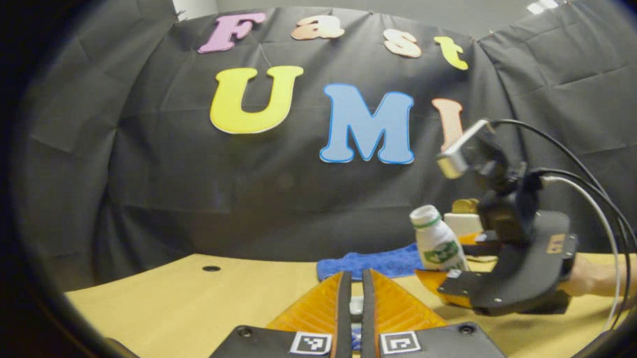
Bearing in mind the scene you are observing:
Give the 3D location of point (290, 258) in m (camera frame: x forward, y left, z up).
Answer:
(0.733, 0.104, -0.310)

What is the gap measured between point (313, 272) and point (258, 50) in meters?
1.002

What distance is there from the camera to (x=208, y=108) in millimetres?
746

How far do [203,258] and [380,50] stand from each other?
120.6cm

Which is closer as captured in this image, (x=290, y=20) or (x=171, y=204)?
(x=171, y=204)

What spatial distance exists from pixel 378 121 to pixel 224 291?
30.49 inches

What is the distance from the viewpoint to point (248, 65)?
2.612ft

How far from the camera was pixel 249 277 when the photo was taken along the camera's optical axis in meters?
0.556

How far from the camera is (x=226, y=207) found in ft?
2.399

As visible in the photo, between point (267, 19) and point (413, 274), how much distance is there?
1397mm

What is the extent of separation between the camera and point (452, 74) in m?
0.823

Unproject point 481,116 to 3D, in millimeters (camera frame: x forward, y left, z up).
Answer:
(789, -730, 328)

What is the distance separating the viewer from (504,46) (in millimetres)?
671

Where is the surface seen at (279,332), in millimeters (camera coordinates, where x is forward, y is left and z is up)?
(67, 19, -67)

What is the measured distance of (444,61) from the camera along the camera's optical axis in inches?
32.64

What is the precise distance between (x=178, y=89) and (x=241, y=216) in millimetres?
666

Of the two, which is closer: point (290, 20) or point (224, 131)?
point (224, 131)

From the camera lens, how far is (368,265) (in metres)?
0.561

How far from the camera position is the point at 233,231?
73.0 centimetres

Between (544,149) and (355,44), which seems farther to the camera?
(355,44)

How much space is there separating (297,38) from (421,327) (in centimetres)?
113.7
